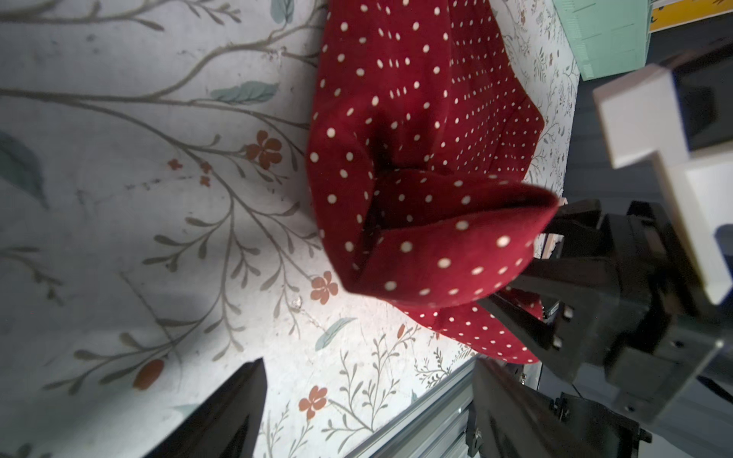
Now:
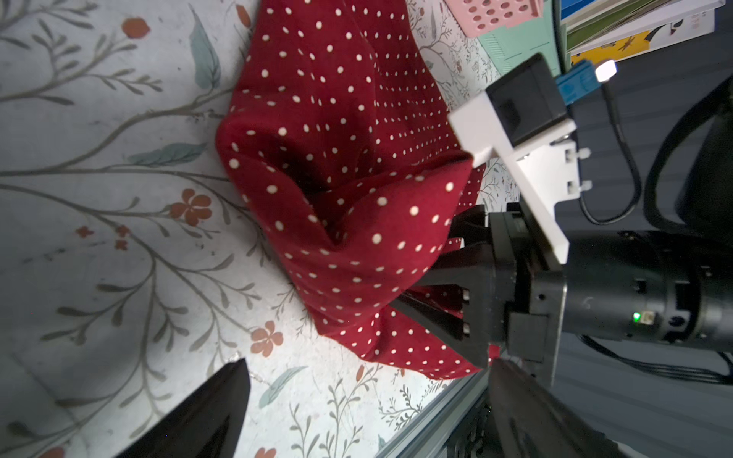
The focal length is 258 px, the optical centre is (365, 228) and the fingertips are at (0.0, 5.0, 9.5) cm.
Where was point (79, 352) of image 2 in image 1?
[173, 278]
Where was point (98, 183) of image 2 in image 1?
[186, 117]
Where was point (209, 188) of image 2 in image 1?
[280, 132]
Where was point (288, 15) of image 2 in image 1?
out of view
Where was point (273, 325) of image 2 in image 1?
[330, 275]
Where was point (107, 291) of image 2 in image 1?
[194, 224]
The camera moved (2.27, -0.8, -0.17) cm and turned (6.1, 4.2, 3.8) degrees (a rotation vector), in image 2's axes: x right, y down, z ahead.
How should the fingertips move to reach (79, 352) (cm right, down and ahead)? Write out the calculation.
Match in image 1: (173, 278)
Lens distortion: small
Without the rotation = (173, 278) rotated by (-6.1, -4.2, -3.8) degrees = (140, 326)
Disparity in x = 140 - 79 = 61 px
Pixels from centre = 140 - 365 = -225 px
Depth = (focal length × move right - pixels from centre × move ahead) / disparity = (258 × 2.27 - (-225) × (-0.17)) / 61 = (585.66 - 38.25) / 61 = 547.41 / 61 = 9.0 cm
Right of the camera ≈ -10.0 cm
Down from the camera ≈ 4.1 cm
From the fingertips = (right, down, depth) - fingertips = (-10.0, 4.1, 9.0) - (0.0, 5.0, 9.5) = (-10.0, -0.9, -0.5) cm
Would closing now pinch that exact spot? no
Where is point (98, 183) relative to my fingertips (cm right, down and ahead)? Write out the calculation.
Match in image 1: (186, 117)
Lens distortion: small
Without the rotation = (186, 117) rotated by (-6.1, -4.2, -3.8) degrees = (158, 156)
Disparity in x = 158 - 98 = 60 px
Pixels from centre = 158 - 365 = -207 px
Depth = (focal length × move right - pixels from centre × move ahead) / disparity = (258 × 2.27 - (-207) × (-0.17)) / 60 = (585.66 - 35.19) / 60 = 550.47 / 60 = 9.2 cm
Right of the camera = (x - centre x) × depth / focal length = (98 - 365) × 9.2 / 258 = -9.5 cm
Down from the camera = (y - centre y) × depth / focal length = (183 - 228) × 9.2 / 258 = -1.6 cm
From the fingertips = (right, down, depth) - fingertips = (-9.5, -1.6, 9.2) - (0.0, 5.0, 9.5) = (-9.5, -6.6, -0.3) cm
Would closing now pinch that exact spot? no
